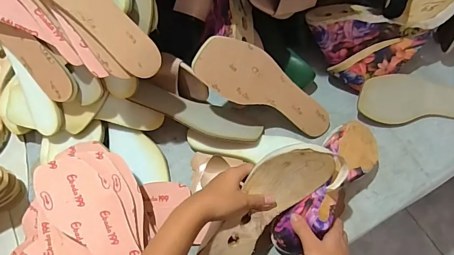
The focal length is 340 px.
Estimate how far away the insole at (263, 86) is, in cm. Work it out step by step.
Edge pixels: (197, 52), (329, 119)
Actual span ≈ 23.1 cm
Span in the image = √((329 - 197)² + (119 - 52)²) = 148 px
Depth = focal length × actual span / span in the image = 340 × 23.1 / 148 = 53.1 cm
